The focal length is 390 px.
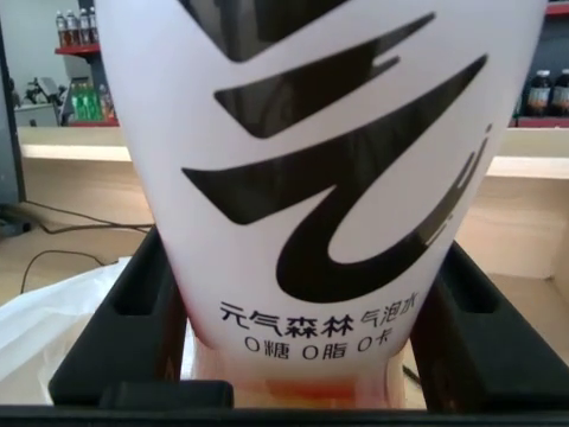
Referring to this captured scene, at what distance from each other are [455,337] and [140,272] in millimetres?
69

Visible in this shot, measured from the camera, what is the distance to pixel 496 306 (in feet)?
0.270

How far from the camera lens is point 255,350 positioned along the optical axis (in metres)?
0.079

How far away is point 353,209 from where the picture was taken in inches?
2.28

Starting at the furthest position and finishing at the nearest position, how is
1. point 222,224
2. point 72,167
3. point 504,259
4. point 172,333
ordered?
1. point 72,167
2. point 504,259
3. point 172,333
4. point 222,224

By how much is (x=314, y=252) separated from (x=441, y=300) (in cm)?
3.8

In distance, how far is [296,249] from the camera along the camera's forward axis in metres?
0.062

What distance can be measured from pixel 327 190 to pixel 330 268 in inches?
0.61

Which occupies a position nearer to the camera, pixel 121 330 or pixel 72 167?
pixel 121 330

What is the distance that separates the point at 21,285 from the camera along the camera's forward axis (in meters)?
0.503

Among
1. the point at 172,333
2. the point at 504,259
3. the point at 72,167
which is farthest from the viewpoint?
the point at 72,167

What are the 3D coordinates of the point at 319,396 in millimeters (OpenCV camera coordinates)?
(8, 41, 88)

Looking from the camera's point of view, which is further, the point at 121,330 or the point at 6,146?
the point at 6,146

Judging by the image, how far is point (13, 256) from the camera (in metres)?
0.578

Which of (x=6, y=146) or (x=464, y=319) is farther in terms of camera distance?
(x=6, y=146)

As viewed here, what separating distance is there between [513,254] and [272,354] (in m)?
0.460

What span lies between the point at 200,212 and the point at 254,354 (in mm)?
36

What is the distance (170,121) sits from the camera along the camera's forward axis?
0.053 m

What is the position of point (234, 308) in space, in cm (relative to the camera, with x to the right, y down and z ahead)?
(-1.0, 1.8, 7.3)

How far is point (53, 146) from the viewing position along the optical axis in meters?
0.506

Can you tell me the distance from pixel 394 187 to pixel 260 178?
0.064 feet

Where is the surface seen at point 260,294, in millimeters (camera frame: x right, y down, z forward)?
(-4, 15, 69)

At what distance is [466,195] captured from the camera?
0.215 ft
